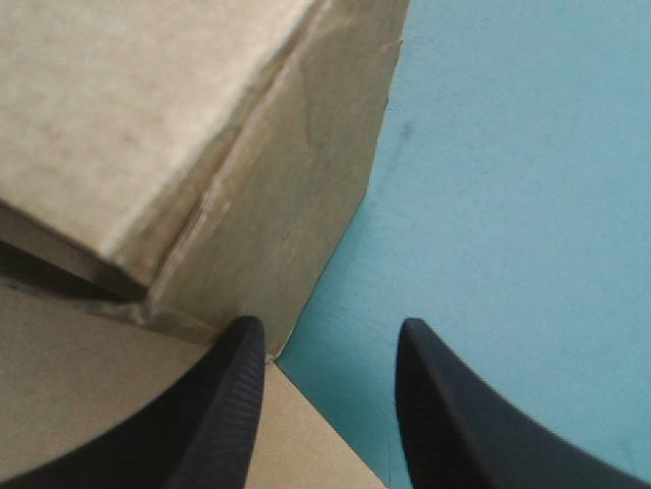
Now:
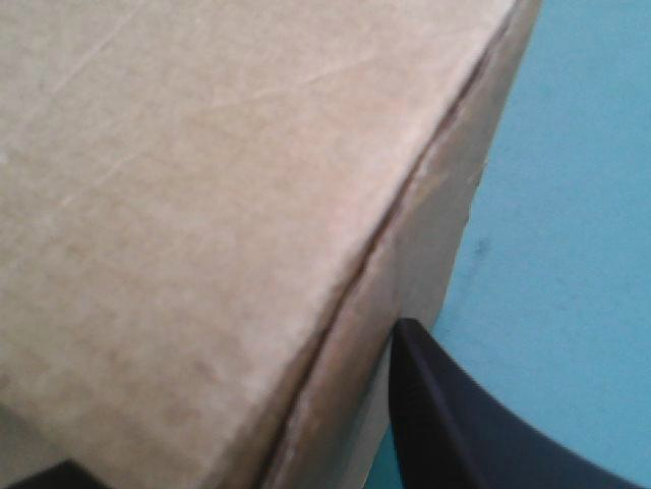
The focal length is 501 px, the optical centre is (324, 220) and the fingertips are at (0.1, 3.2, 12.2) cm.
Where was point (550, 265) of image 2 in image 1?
[468, 146]
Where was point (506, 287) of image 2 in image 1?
[427, 165]
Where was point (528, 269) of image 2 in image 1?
[448, 149]
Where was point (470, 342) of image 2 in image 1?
[394, 213]
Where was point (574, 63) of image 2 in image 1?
out of view
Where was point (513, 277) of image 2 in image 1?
[434, 156]
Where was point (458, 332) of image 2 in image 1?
[384, 204]
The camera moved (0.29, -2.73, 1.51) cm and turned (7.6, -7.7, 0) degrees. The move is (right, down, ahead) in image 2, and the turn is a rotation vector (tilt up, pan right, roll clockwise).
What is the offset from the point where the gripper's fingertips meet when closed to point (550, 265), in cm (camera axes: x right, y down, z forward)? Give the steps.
Same point in image 1: (468, 146)
Lens distortion: small
With the camera's turn undone = (468, 146) rotated by (-7.6, 7.7, 0) degrees = (542, 211)
Shift in y = 211 − 265 = -54 px
Pixels from centre = 211 − 220 = -9 px
Depth = (focal length × move down − pixels from centre × move ahead) / shift = (501 × (-2.73) − (-9) × 1.51) / (-54) = (-1367.73 − (-13.59)) / (-54) = -1354.14 / (-54) = 25.1 cm
Right of the camera = (x − centre x) × depth / focal length = (550 − 324) × 25.1 / 501 = 11.3 cm
Down from the camera = (y − centre y) × depth / focal length = (265 − 220) × 25.1 / 501 = 2.3 cm
Offset = (right, down, depth) − fingertips = (11.3, 2.3, 25.1) − (0.1, 3.2, 12.2) = (11.2, -0.9, 12.9) cm
Between the fingers? no
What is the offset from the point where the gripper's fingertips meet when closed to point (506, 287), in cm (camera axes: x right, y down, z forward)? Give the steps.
Same point in image 1: (427, 165)
Lens distortion: small
With the camera's turn undone = (427, 165) rotated by (-7.6, 7.7, 0) degrees = (499, 231)
Shift in y = 231 − 287 = -56 px
Pixels from centre = 231 − 220 = 11 px
Depth = (focal length × move down − pixels from centre × move ahead) / shift = (501 × (-2.73) − 11 × 1.51) / (-56) = (-1367.73 − 16.61) / (-56) = -1384.34 / (-56) = 24.7 cm
Right of the camera = (x − centre x) × depth / focal length = (506 − 324) × 24.7 / 501 = 9.0 cm
Down from the camera = (y − centre y) × depth / focal length = (287 − 220) × 24.7 / 501 = 3.3 cm
Offset = (right, down, depth) − fingertips = (9.0, 3.3, 24.7) − (0.1, 3.2, 12.2) = (8.9, 0.1, 12.5) cm
Between the fingers? no
